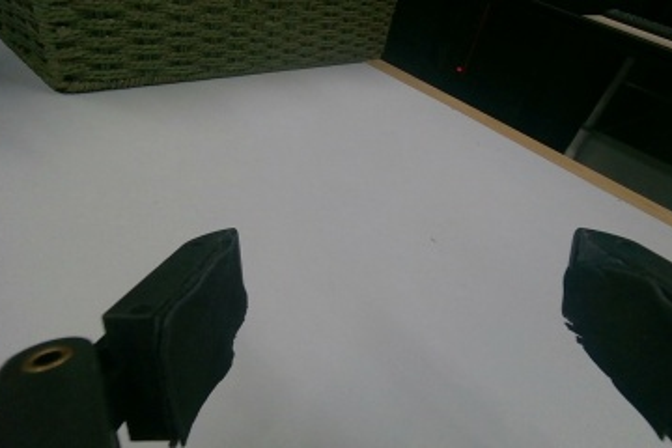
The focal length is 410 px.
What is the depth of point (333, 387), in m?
0.17
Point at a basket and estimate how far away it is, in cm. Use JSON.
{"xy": [94, 43], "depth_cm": 28.6}
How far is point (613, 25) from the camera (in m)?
1.02
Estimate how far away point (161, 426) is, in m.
0.07
